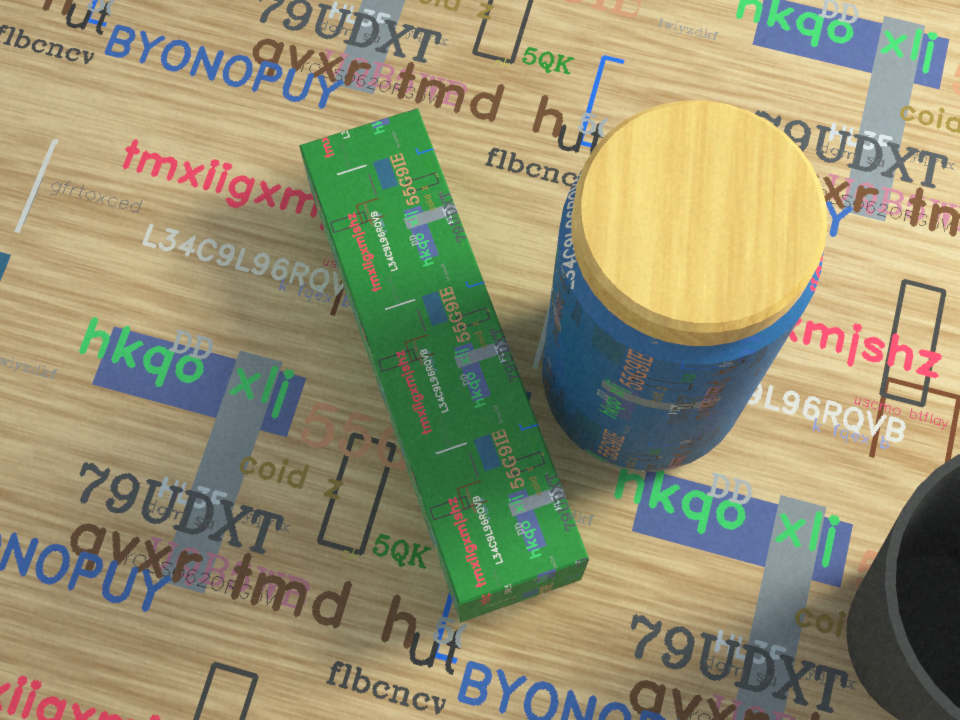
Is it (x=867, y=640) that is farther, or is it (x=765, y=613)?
(x=765, y=613)

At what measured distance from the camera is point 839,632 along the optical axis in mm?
503

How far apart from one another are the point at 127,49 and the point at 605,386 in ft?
0.866

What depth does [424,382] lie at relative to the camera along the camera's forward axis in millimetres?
488

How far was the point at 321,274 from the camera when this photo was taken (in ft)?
1.793

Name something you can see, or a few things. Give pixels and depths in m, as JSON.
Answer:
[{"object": "box", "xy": [443, 367], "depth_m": 0.490}]

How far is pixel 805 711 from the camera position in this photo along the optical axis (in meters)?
0.495

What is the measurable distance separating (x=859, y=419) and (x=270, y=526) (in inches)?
8.66

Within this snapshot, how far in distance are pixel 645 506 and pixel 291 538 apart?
0.129 m

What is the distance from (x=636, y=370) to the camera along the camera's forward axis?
0.413 meters

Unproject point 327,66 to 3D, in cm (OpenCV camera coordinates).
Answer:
(-6.2, -11.8, 57.5)

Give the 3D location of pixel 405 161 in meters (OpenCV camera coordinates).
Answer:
(-0.027, -0.072, 0.515)

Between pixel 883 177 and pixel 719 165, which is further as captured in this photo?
pixel 883 177

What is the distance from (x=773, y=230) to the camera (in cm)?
38.9

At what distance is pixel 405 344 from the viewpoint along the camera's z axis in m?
0.493

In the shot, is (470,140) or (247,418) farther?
(470,140)

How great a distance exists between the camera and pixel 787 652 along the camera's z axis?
501 millimetres

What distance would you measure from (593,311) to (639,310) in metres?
0.022
